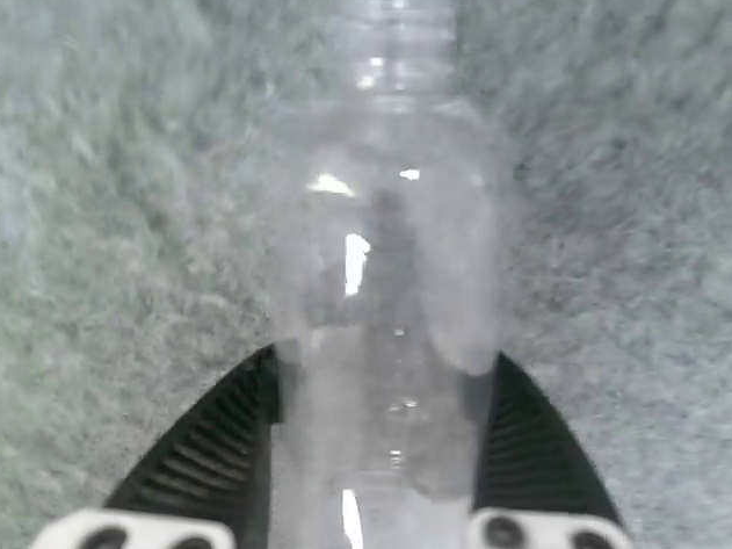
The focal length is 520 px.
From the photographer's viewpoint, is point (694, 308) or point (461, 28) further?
point (694, 308)

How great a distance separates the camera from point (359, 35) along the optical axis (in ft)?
0.352

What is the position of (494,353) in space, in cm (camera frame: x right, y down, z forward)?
(3.2, 1.9, 12.8)

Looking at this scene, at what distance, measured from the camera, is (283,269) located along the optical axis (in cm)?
12.5

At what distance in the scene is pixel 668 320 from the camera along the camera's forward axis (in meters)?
0.133

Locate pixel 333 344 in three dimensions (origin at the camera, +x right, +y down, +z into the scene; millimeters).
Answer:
(-8, 16, 124)

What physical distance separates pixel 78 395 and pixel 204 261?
5.2 cm

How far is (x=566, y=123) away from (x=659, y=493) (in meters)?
0.114

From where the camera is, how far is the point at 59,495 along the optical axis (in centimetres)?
15.0

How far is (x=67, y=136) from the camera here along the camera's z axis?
114 mm

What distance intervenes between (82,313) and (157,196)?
0.036 m

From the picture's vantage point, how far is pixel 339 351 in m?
0.124

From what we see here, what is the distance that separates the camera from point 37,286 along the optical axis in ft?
0.416

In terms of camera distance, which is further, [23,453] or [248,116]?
[23,453]

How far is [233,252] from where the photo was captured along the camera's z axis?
124 mm

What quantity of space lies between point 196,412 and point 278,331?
31 millimetres

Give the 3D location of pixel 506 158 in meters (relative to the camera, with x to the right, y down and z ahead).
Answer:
(0.031, -0.026, 0.117)

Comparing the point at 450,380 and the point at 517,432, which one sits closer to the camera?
the point at 517,432

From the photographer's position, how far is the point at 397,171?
10.9cm

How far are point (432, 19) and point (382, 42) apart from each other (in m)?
0.011

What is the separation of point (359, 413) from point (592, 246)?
70 mm
